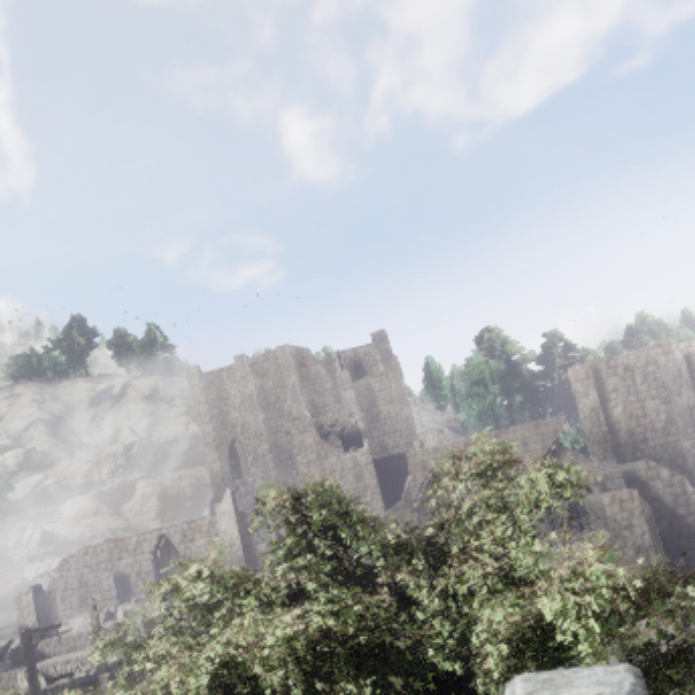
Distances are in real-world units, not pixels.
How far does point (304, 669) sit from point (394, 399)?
55.8 m

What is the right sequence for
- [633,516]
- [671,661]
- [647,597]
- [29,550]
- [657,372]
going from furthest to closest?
[29,550], [657,372], [633,516], [671,661], [647,597]

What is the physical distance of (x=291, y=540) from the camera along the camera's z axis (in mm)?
9563

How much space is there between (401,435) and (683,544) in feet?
115

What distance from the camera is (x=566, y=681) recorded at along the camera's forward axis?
301cm

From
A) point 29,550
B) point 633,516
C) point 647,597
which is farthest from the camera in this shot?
point 29,550

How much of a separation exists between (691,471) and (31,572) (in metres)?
63.7

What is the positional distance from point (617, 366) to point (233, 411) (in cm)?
3655

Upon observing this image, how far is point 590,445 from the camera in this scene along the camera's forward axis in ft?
129

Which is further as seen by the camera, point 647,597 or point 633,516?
point 633,516

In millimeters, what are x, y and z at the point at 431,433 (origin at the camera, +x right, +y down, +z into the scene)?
(5928, 6458, 45691)

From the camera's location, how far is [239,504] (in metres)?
57.5

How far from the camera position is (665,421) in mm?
38437

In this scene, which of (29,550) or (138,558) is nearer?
(138,558)

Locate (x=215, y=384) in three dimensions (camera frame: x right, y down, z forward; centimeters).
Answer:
(-1315, 419, 6365)

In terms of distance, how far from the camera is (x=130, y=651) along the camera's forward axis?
11672mm

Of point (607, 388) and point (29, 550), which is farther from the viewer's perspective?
point (29, 550)

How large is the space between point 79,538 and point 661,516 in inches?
2658

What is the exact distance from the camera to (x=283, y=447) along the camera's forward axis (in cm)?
6217

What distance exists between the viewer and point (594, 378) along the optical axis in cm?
4011

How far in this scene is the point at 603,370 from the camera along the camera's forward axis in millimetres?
39989

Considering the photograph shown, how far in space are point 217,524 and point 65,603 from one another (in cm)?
1121

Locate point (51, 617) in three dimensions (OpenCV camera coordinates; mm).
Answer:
(-19488, 17964, 40417)
